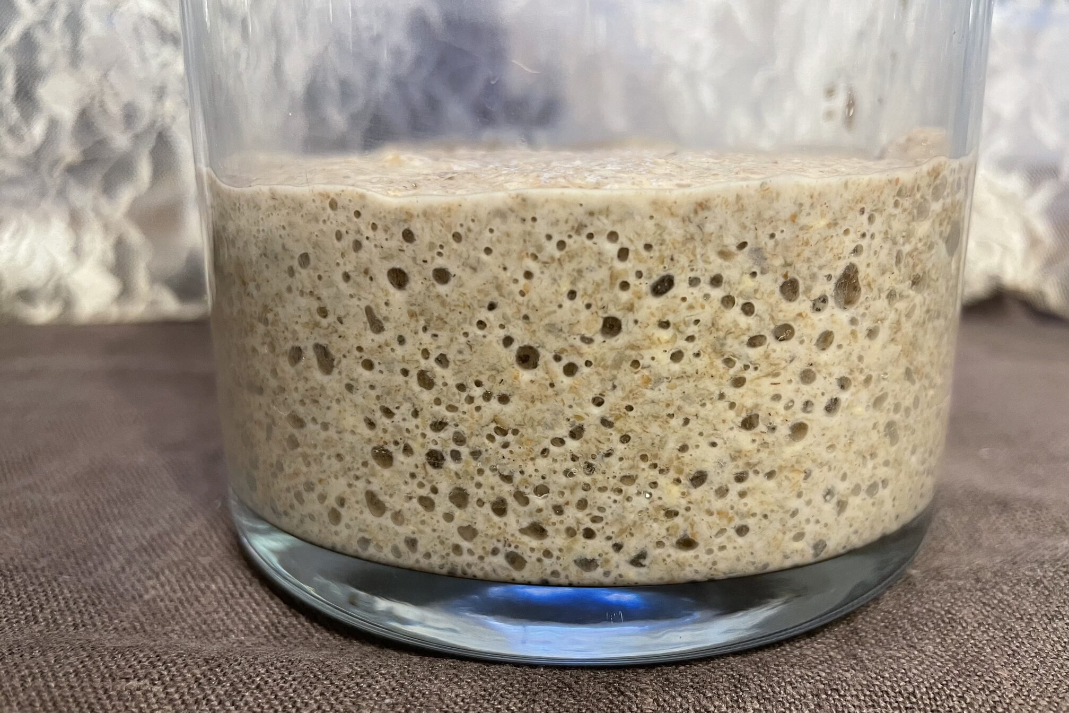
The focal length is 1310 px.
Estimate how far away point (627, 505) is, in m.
0.167
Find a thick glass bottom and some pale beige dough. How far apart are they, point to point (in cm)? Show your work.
Thick glass bottom: at (573, 609), depth ≈ 17.0 cm
Pale beige dough: at (589, 357), depth ≈ 16.2 cm
Difference across the image ≈ 3.3 cm
Depth difference = 17.0 - 16.2 = 0.8 cm
Straight-line distance = √(difference across the image² + depth difference²) = √(3.3² + 0.8²) = 3.4 cm
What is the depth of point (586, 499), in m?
0.167
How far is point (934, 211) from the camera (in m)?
0.177
